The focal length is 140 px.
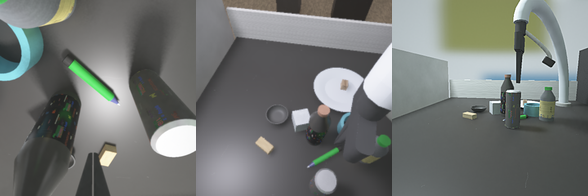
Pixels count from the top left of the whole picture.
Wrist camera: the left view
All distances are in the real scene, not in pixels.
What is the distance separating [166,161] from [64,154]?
325mm

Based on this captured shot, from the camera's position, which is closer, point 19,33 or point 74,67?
point 19,33

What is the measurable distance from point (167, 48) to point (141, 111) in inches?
4.68

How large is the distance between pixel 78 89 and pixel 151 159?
0.28 m

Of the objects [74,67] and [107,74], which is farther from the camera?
[107,74]

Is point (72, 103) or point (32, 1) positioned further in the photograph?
point (72, 103)

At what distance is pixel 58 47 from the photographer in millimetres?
217

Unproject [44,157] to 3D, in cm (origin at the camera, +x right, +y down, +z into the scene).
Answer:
(-5.6, 6.2, 14.3)

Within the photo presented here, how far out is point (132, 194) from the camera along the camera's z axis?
1.543 ft

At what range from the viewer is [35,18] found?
104 mm

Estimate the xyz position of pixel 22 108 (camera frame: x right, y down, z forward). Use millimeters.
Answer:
(-155, 21, 282)

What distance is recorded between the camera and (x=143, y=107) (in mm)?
165

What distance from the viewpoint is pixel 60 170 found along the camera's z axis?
14.9 cm

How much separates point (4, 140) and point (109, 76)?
0.30m

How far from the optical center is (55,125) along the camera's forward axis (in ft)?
0.59

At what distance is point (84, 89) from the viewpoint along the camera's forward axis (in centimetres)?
25.6

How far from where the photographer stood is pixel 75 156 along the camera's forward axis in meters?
0.36
